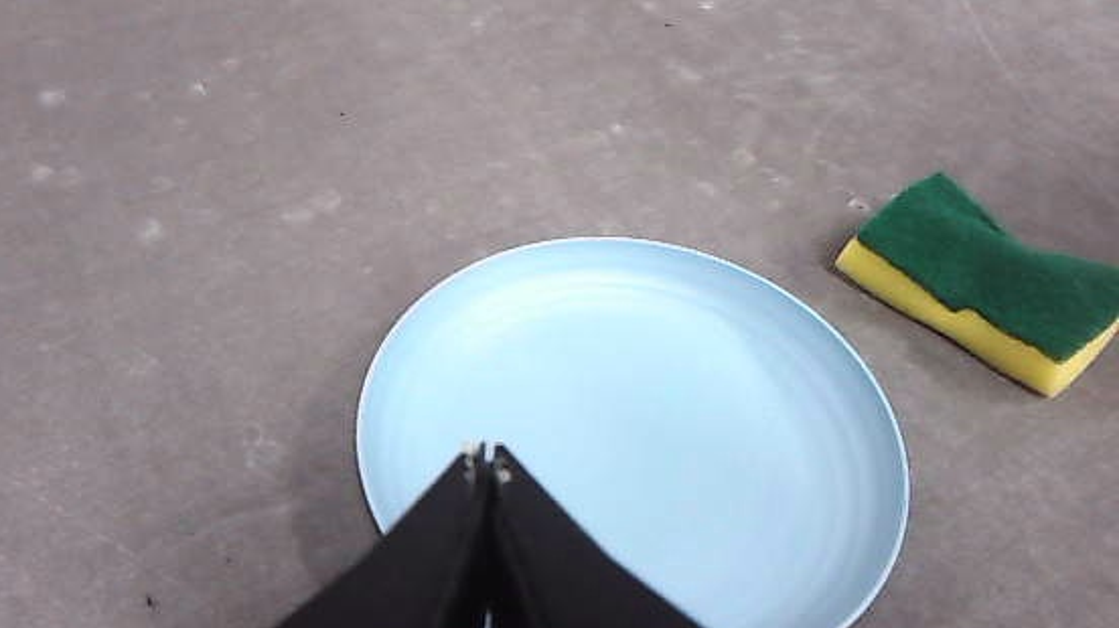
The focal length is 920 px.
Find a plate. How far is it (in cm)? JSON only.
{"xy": [688, 410], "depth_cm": 37.4}
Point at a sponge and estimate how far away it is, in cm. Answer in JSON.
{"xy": [1034, 310], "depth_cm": 38.2}
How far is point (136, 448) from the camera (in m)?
0.361
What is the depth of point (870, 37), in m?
0.598
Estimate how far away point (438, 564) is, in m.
0.095
